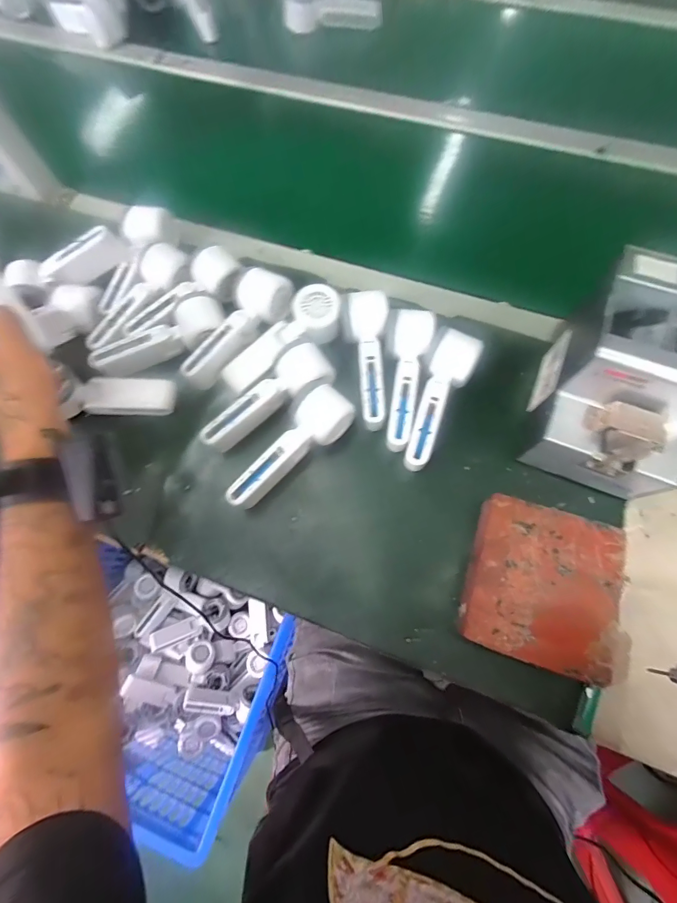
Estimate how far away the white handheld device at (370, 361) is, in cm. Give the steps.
Opposite edges: (368, 290), (368, 429)
Real size ≈ 16.7 cm
Size in the image = 429 - 290 = 139 px
Focal length ≈ 390 px
Depth = focal length · real size / size in the image = 390 · 16.7 / 139 = 46.9 cm
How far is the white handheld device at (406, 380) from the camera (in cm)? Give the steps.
Opposite edges: (420, 309), (389, 450)
Real size ≈ 16.6 cm
Size in the image = √((420 - 389)² + (450 - 309)²) = 144 px
Depth = focal length · real size / size in the image = 390 · 16.6 / 144 = 45.0 cm
